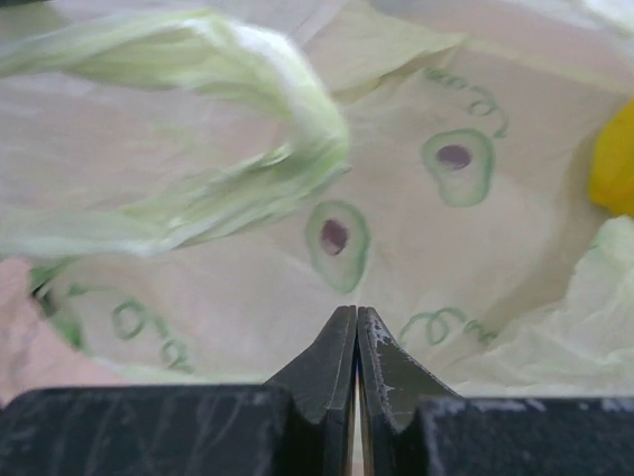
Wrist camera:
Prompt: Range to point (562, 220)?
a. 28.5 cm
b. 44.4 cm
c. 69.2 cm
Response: a

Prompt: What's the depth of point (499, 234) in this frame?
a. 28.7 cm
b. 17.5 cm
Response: a

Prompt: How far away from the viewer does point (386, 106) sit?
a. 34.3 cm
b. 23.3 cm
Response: a

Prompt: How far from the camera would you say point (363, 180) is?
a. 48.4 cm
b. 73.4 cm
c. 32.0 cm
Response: c

